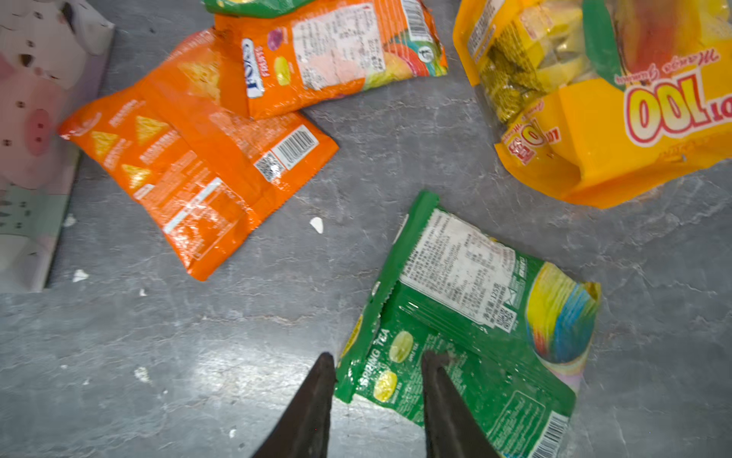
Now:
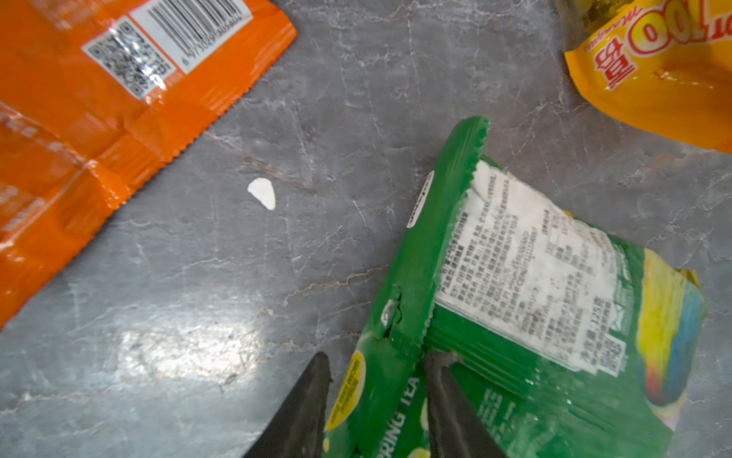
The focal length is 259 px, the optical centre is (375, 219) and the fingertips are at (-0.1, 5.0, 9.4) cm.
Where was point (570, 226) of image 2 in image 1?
[485, 244]
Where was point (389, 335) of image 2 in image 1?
[373, 300]
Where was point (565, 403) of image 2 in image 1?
[473, 343]
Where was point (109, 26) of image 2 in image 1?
[263, 155]
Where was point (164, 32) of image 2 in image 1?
[282, 154]
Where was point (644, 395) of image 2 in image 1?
[533, 349]
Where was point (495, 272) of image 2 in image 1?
[435, 265]
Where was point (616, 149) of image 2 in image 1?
[544, 200]
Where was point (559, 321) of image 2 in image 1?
[470, 294]
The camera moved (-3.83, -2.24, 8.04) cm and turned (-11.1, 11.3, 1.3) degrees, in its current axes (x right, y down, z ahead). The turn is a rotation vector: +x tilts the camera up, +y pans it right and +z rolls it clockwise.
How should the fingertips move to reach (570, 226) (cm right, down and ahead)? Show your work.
Same point in image 1: (485, 244)
Lens distortion: small
Without the rotation = (485, 244) rotated by (11.1, -11.3, -1.3) degrees = (429, 192)
Disparity in x = 429 - 570 = -141 px
Pixels from centre = 429 - 375 = 54 px
Depth = (focal length * move right - pixels from centre * move ahead) / disparity = (259 * (-3.83) - 54 * 8.04) / (-141) = (-991.97 - 434.16) / (-141) = -1426.13 / (-141) = 10.1 cm
Right of the camera = (x - centre x) * depth / focal length = (570 - 375) * 10.1 / 259 = 7.6 cm
Down from the camera = (y - centre y) * depth / focal length = (226 - 219) * 10.1 / 259 = 0.3 cm
Offset = (right, down, depth) - fingertips = (7.6, 0.3, 10.1) - (-0.1, 5.0, 9.4) = (7.7, -4.7, 0.7) cm
Is that point where the fingertips would close? no
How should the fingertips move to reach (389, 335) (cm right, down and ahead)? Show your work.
Same point in image 1: (373, 300)
Lens distortion: small
Without the rotation = (373, 300) rotated by (11.1, -11.3, -1.3) degrees = (323, 249)
Disparity in y = 249 - 335 = -86 px
Pixels from centre = 249 - 219 = 30 px
Depth = (focal length * move down - pixels from centre * move ahead) / disparity = (259 * (-2.24) - 30 * 8.04) / (-86) = (-580.16 - 241.2) / (-86) = -821.36 / (-86) = 9.6 cm
Right of the camera: about 0.5 cm
Down from the camera: about 4.0 cm
Offset = (right, down, depth) - fingertips = (0.5, 4.0, 9.6) - (-0.1, 5.0, 9.4) = (0.6, -1.0, 0.2) cm
Is that point where the fingertips would close? maybe
